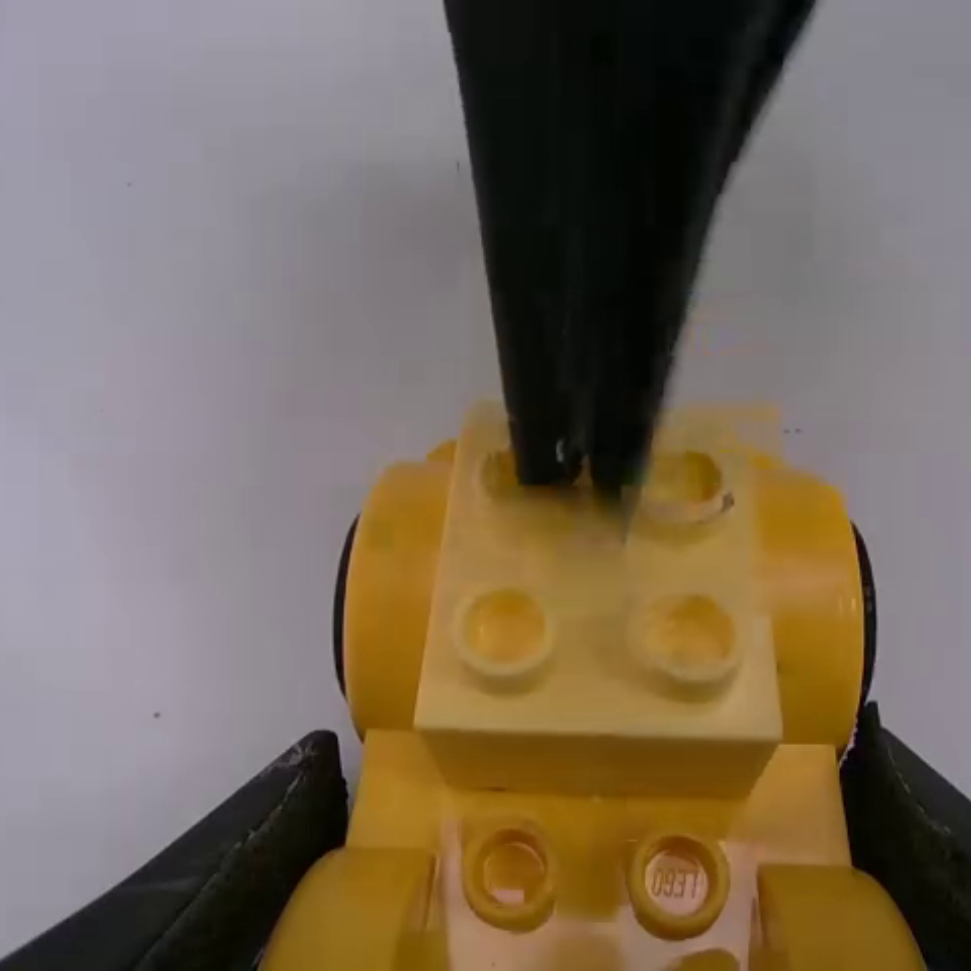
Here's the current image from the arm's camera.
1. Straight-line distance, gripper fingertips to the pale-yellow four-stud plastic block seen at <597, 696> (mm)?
32 millimetres
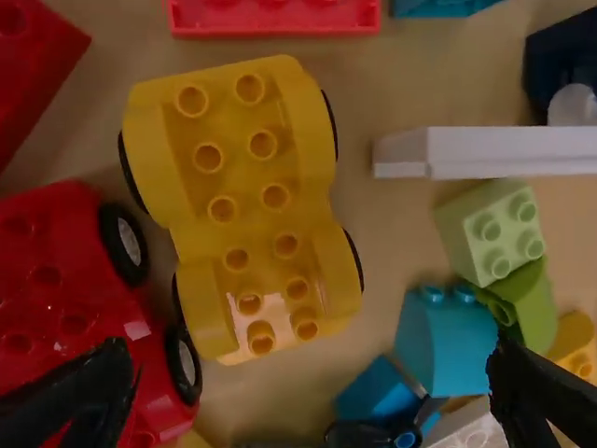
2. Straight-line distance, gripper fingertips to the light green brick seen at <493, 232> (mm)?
92 millimetres
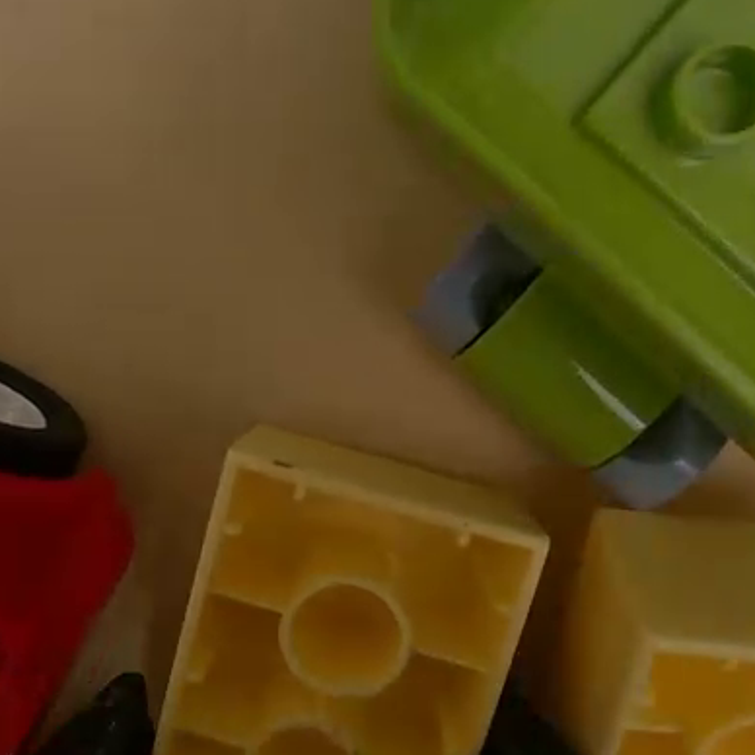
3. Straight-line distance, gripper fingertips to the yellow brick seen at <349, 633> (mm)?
23 millimetres
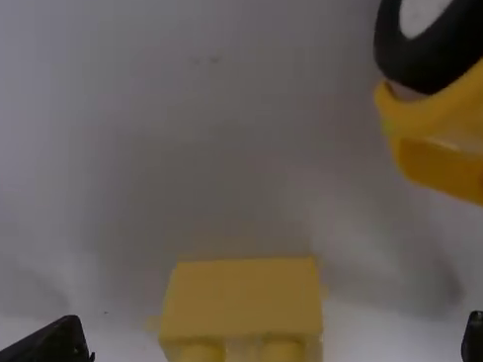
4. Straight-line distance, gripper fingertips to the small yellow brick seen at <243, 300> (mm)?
22 millimetres
